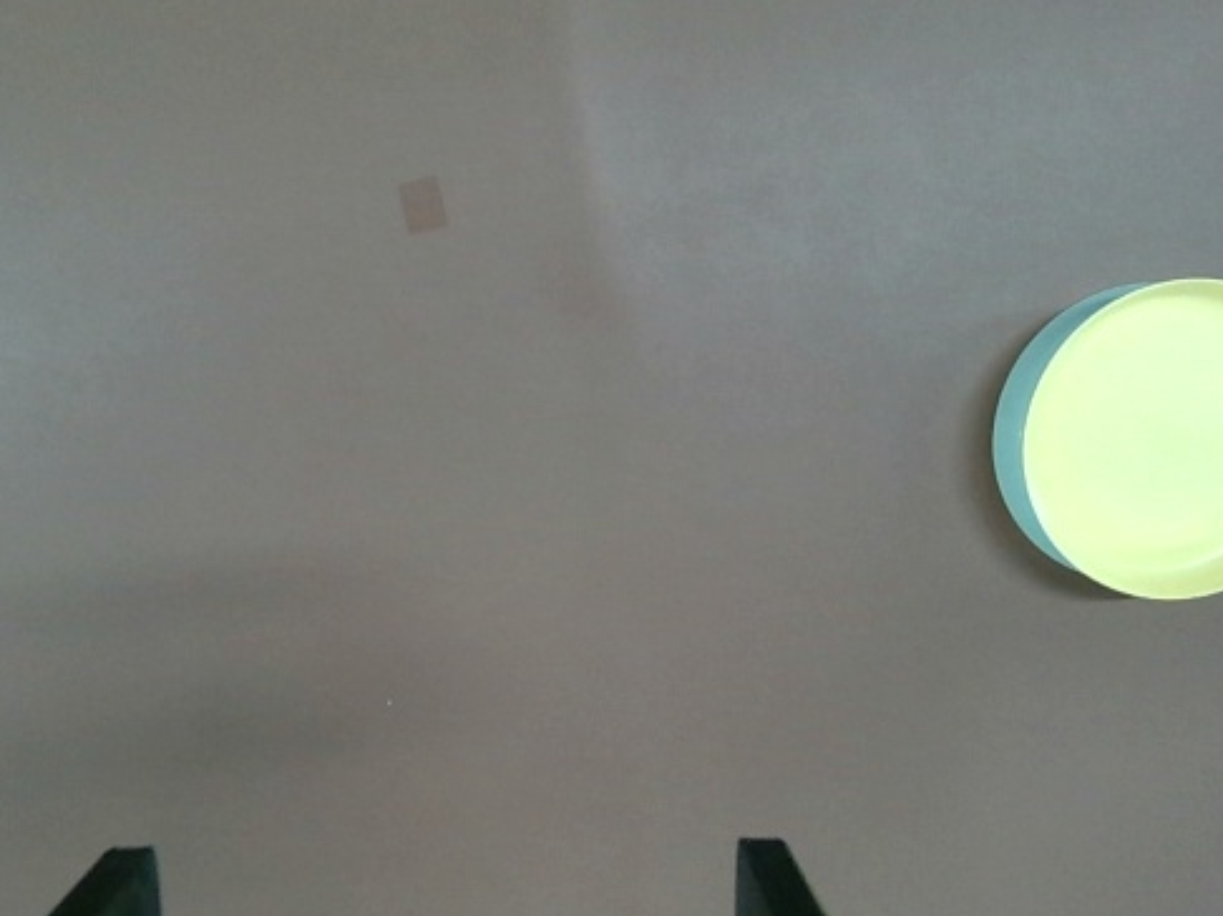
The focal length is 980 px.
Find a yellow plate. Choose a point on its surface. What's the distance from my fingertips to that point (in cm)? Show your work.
Where the fingertips would meet: at (452, 860), depth ≈ 16.4 cm
Yellow plate: at (1168, 418), depth ≈ 57.3 cm
Forward = object depth - fingertip depth = 57.3 - 16.4 = 40.9 cm
Right of the fingertips ≈ 39.9 cm
Down from the fingertips ≈ -10.5 cm
Distance = sqrt(forward^2 + right^2 + down^2) = sqrt(40.9^2 + 39.9^2 + (-10.5)^2) = 58.1 cm
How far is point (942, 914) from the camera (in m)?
0.632
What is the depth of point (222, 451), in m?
0.594
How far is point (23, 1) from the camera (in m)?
0.558
